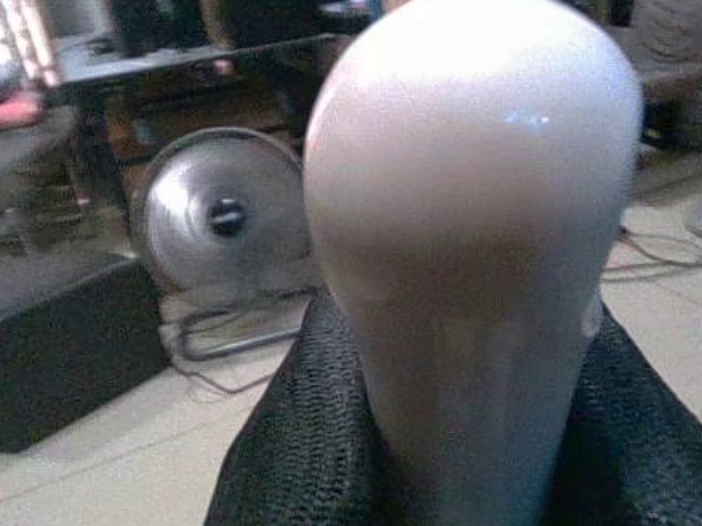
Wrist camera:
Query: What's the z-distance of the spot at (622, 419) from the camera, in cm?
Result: 6.1 cm
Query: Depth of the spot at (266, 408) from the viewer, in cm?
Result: 6.8 cm
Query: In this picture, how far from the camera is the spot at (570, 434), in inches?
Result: 2.6 in
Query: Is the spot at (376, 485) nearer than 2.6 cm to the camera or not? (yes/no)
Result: no
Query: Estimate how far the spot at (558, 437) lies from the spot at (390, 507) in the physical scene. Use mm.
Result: 18 mm
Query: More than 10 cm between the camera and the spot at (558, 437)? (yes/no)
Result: no
